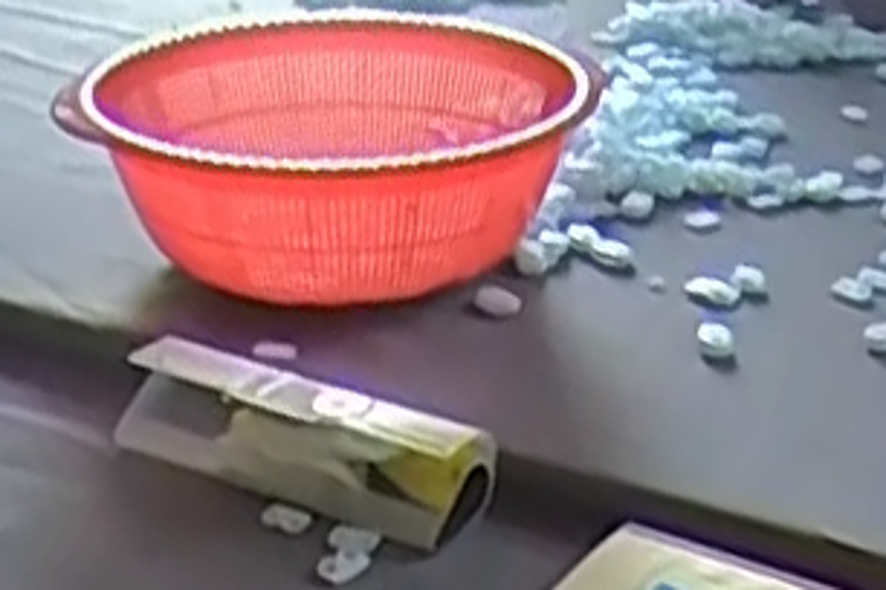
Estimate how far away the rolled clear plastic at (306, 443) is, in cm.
67.0
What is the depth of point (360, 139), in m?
0.765
